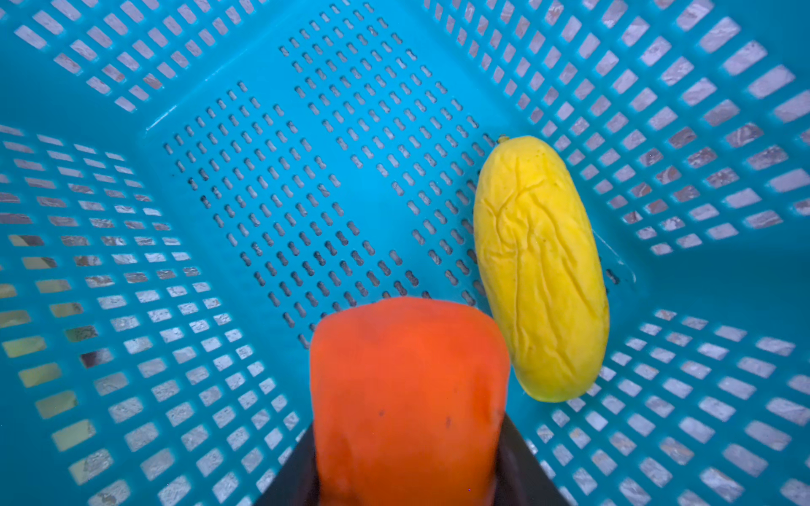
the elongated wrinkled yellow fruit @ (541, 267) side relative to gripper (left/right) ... right
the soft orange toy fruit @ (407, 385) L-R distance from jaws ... right: 0.1 centimetres
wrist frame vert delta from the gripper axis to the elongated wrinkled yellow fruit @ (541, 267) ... up: 2.2 centimetres
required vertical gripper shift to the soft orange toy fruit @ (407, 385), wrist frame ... up: 3.1 centimetres
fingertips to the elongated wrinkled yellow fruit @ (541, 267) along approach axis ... 4.9 centimetres
